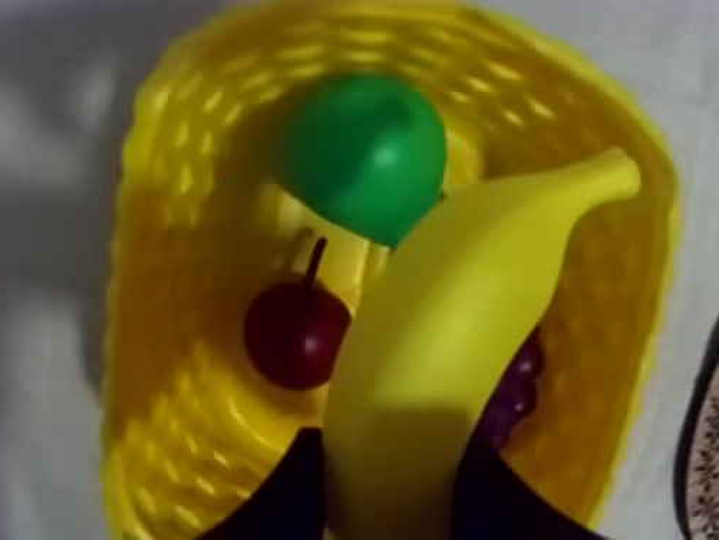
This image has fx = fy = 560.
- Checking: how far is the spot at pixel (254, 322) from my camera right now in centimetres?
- Roughly 24.2 centimeters
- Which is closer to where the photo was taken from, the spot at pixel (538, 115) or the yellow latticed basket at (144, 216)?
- The yellow latticed basket at (144, 216)
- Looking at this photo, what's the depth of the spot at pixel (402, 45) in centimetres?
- Roughly 19.9 centimeters
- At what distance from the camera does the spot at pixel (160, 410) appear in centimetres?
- Roughly 20.4 centimeters
